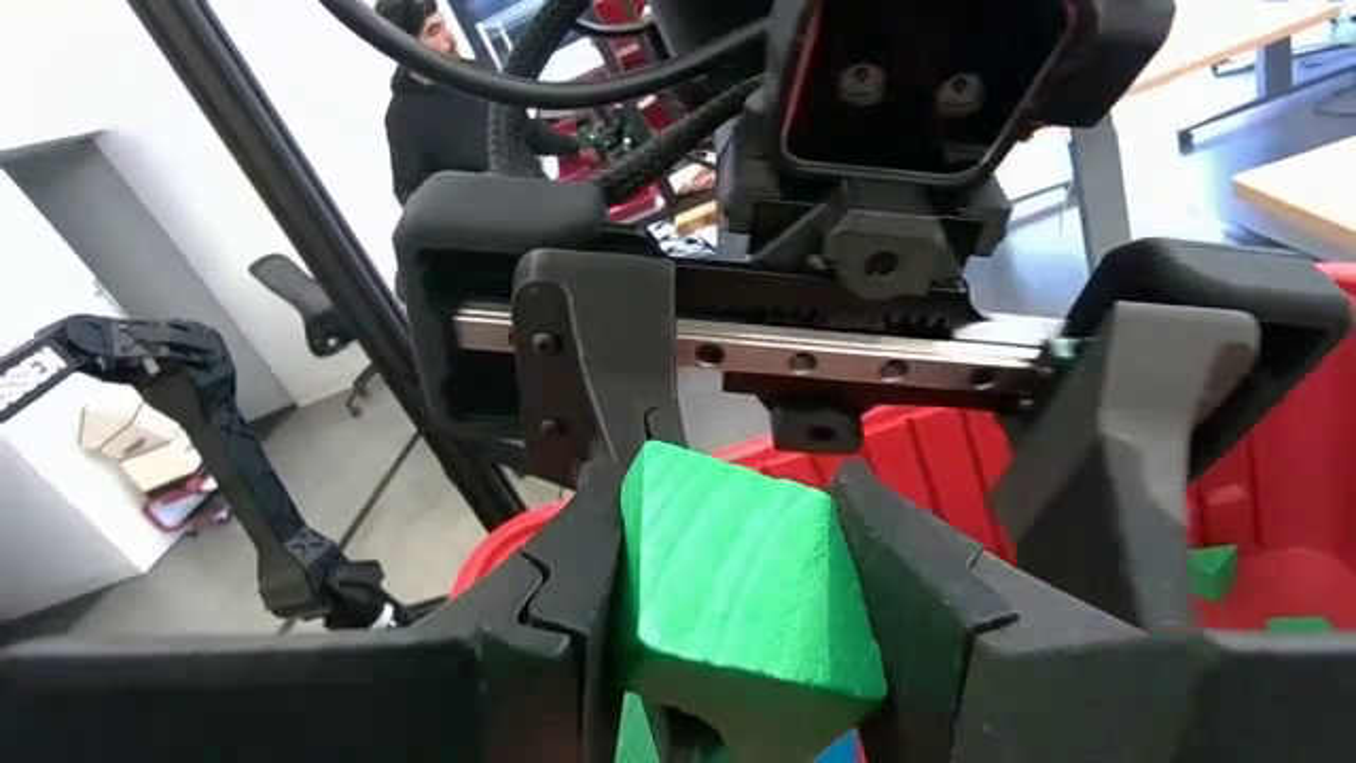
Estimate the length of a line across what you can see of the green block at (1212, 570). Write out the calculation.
Real span ≈ 3.2 cm
Edge pixels: (1212, 547), (1212, 600)
Apparent span = 600 - 547 = 53 px
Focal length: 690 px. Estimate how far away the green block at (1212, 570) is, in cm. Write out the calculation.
Distance = focal length · real span / apparent span = 690 · 3.2 / 53 = 41.7 cm
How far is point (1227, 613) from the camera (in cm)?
41.4
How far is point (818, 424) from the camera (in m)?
0.169
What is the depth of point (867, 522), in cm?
8.2
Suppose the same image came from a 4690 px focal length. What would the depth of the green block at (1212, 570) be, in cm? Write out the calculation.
Distance = focal length · real span / apparent span = 4690 · 3.2 / 53 = 283.2 cm
